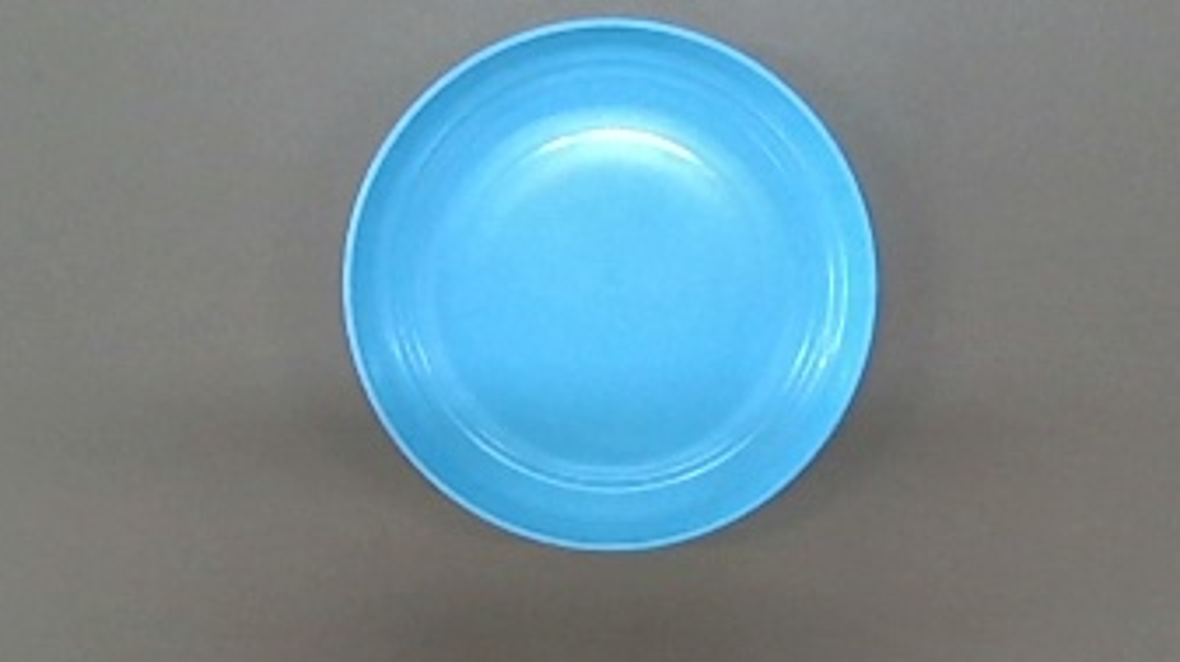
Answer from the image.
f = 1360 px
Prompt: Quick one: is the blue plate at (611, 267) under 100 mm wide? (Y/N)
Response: N.

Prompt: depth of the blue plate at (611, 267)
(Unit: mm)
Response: About 521 mm.

